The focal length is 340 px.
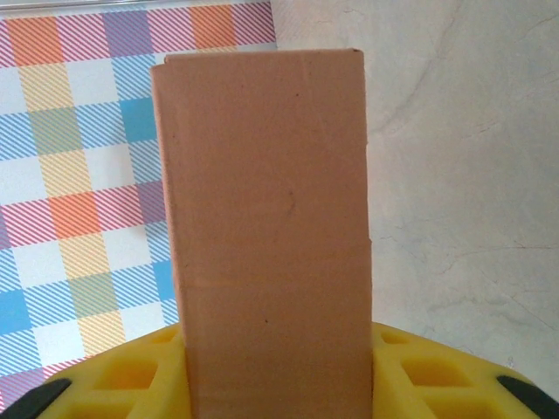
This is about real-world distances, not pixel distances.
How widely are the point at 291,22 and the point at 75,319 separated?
0.727 m

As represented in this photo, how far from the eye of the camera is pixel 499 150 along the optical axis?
0.221 meters

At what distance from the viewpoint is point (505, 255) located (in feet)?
0.758

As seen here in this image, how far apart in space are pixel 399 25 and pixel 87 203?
2.168 feet

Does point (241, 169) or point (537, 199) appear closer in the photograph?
point (241, 169)

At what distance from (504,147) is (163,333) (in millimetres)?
230

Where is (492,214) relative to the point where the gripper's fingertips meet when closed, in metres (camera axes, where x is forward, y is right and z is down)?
(0.143, 0.149, -0.033)

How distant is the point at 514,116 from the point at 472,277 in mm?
125

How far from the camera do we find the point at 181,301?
73 mm

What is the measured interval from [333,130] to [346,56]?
0.56 inches

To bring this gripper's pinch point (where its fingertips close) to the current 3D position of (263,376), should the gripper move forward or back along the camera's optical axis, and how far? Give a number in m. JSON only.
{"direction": "back", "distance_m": 0.018}

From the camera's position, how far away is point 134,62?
70.7cm

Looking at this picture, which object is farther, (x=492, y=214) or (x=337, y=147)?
(x=492, y=214)

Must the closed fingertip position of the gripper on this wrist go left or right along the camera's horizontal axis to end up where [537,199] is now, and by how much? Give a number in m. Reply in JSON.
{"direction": "right", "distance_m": 0.153}

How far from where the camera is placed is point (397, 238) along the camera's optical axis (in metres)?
0.367

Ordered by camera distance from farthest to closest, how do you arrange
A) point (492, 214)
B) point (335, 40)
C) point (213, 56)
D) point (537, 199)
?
point (335, 40)
point (492, 214)
point (537, 199)
point (213, 56)

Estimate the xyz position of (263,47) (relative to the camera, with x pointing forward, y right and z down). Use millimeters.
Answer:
(758, -27, -362)

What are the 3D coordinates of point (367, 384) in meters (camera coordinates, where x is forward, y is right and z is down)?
(0.074, 0.020, 0.038)

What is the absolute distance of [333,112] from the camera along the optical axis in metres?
0.067

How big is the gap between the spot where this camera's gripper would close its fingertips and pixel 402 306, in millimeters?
332

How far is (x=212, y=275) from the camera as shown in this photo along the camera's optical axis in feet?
0.234

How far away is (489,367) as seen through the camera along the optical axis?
65 mm

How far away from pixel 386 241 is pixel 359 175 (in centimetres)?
34.6

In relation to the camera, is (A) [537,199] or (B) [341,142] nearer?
(B) [341,142]

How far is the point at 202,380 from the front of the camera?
7.5cm

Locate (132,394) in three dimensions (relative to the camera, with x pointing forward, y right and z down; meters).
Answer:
(0.059, -0.025, 0.032)

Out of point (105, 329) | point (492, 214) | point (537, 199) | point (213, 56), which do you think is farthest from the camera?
point (105, 329)
